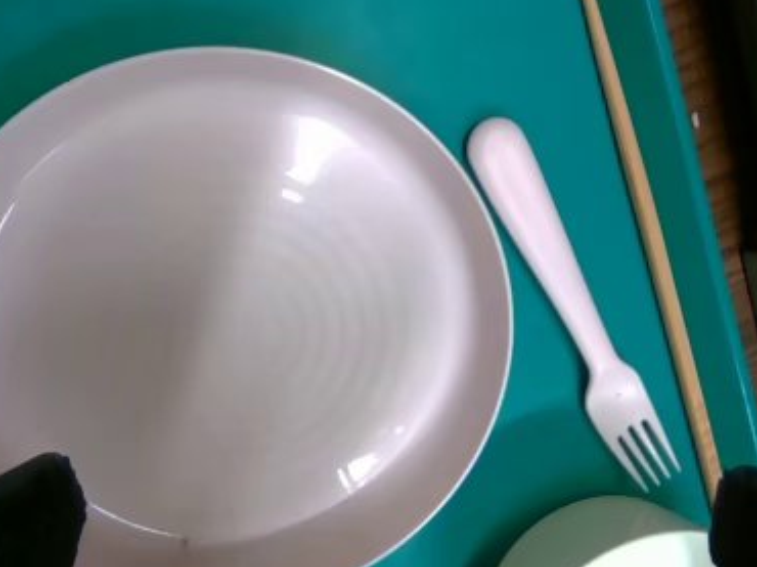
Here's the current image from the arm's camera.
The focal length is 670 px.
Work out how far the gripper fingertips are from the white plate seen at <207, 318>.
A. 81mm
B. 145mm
B
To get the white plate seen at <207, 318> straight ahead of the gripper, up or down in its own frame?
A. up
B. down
B
